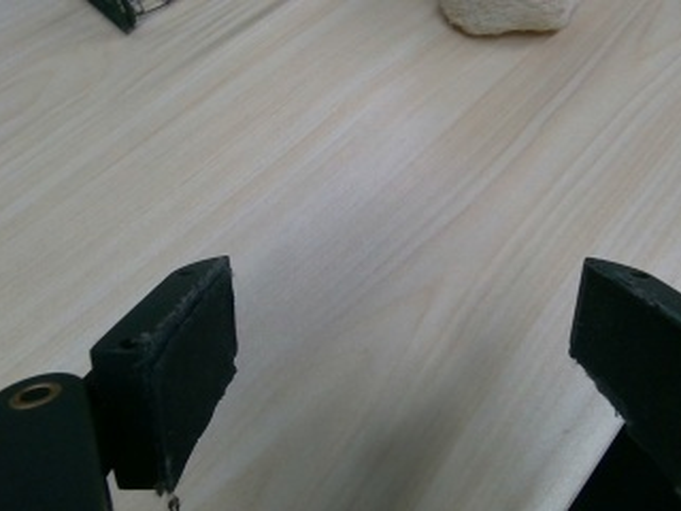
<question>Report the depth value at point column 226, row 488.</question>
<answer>0.131 meters</answer>
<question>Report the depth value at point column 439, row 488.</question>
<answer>0.128 meters</answer>
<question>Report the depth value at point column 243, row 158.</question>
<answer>0.180 meters</answer>
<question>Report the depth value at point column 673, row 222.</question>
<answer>0.158 meters</answer>
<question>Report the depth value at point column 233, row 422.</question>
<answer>0.139 meters</answer>
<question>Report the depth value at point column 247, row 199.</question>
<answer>0.172 meters</answer>
